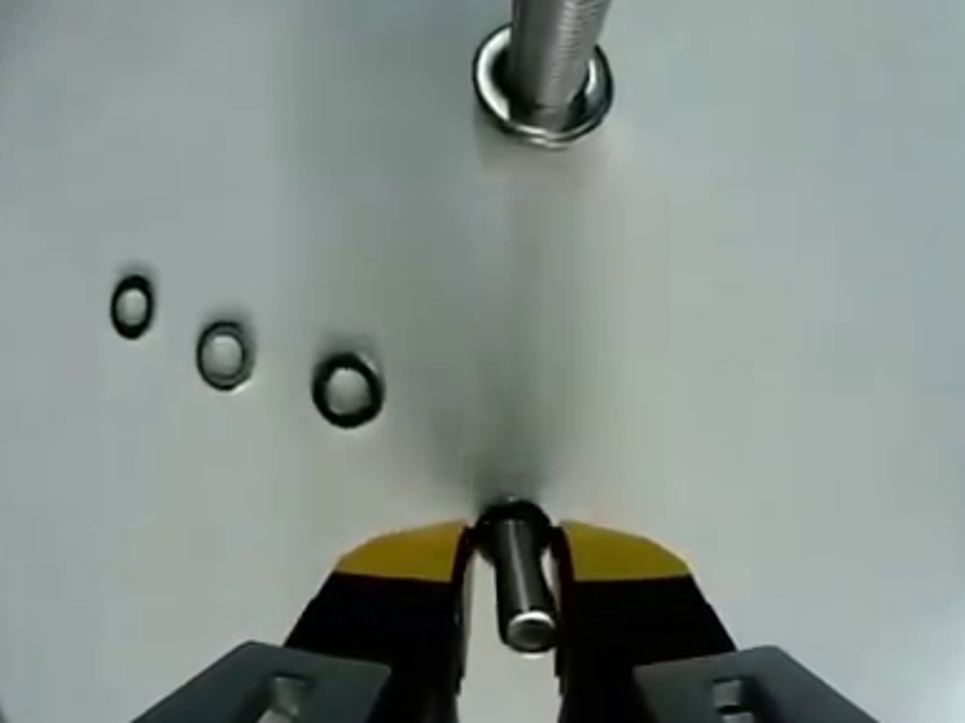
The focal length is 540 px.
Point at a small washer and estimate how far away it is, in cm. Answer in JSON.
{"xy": [348, 389], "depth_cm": 13.4}
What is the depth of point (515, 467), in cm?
13.2
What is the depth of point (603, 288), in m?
0.139
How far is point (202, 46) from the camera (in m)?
0.151
